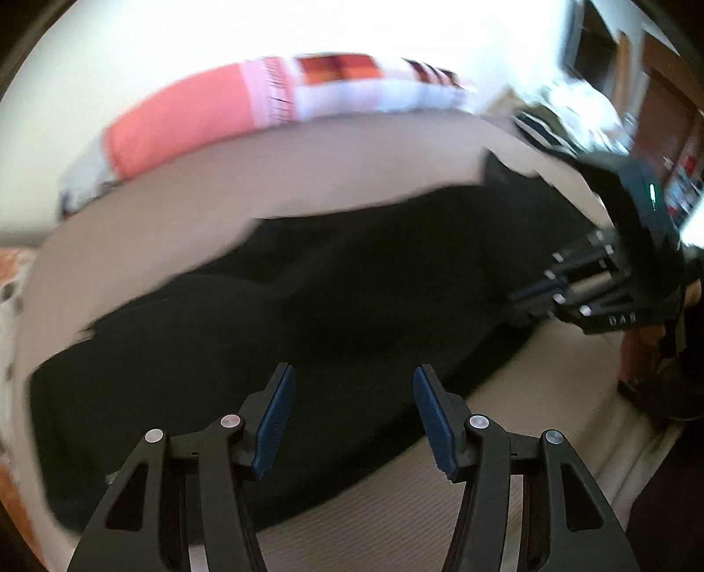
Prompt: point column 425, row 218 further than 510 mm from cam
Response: No

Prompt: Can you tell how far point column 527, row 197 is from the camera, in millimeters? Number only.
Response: 324

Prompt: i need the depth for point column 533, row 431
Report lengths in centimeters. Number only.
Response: 14.3

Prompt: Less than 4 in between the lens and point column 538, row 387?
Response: No

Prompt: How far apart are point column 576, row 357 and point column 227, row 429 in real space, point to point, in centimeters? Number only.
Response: 26.7

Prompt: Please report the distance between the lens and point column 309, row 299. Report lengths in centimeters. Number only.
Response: 17.8

